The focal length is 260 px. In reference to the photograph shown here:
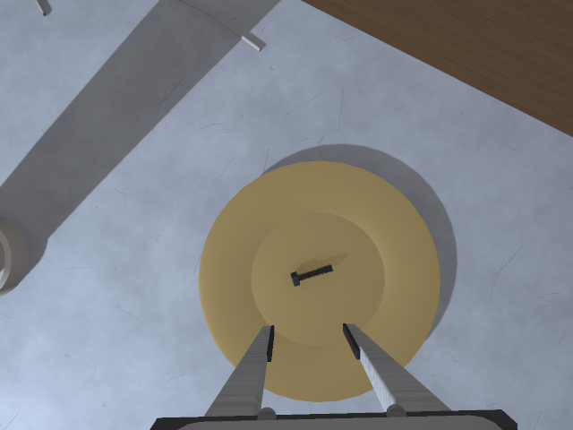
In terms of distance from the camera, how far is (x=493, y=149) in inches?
10.62

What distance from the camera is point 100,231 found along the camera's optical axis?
0.891 ft

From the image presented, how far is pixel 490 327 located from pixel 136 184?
1.314ft

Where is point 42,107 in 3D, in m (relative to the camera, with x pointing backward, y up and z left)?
(-0.271, 0.113, 0.255)

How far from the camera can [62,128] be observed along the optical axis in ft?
0.89

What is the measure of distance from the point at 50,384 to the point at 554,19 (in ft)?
5.50

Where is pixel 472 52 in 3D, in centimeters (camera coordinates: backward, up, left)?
(-95.6, 60.1, -68.7)

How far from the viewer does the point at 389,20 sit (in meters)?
0.96

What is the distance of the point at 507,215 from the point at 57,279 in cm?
47.6

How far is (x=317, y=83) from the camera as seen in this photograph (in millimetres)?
270

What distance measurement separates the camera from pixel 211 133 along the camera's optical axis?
0.887 feet

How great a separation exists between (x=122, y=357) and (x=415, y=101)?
1.342 ft

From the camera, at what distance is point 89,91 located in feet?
0.89

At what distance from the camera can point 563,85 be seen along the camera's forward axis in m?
0.96
